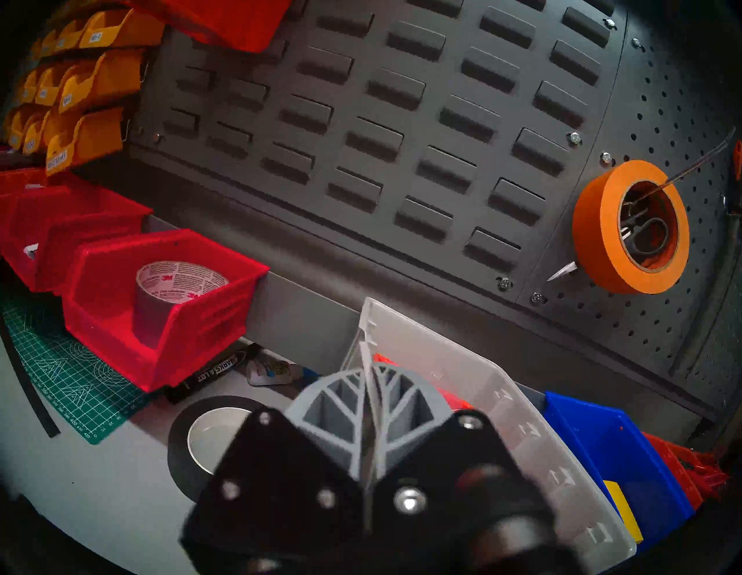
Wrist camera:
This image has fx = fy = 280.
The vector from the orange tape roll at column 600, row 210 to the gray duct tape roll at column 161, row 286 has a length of 0.363 metres.
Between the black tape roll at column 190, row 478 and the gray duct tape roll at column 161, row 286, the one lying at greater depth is the gray duct tape roll.
